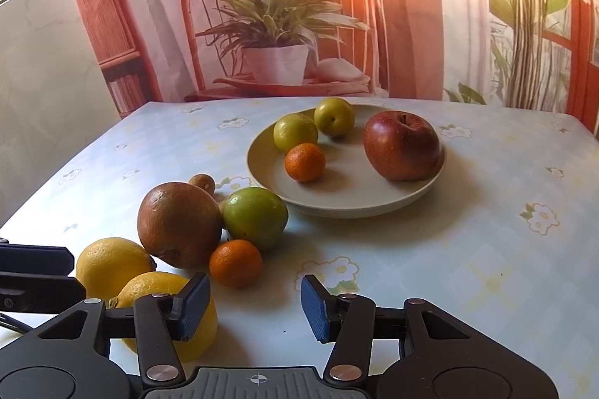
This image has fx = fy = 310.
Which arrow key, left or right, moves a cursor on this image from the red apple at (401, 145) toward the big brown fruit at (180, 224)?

Left

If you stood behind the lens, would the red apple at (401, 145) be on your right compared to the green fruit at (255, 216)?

Yes

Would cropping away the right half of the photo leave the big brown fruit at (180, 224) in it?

Yes

